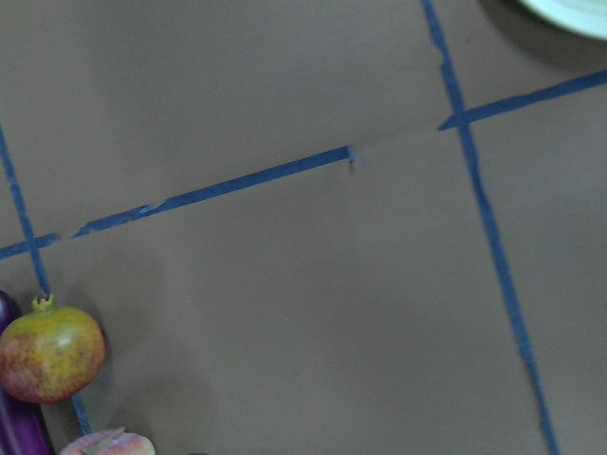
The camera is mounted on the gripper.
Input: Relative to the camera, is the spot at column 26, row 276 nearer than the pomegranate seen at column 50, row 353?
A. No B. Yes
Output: A
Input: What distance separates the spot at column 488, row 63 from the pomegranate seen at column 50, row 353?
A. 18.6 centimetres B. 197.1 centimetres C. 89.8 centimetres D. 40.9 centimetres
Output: D
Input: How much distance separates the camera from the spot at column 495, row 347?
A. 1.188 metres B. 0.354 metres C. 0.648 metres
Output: B
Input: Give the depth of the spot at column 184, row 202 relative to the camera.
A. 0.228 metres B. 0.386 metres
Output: B
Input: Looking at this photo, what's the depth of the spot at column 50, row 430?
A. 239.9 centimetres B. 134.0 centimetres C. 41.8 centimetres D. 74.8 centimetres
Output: C
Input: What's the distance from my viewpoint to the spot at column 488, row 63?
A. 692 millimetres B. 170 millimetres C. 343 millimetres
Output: C
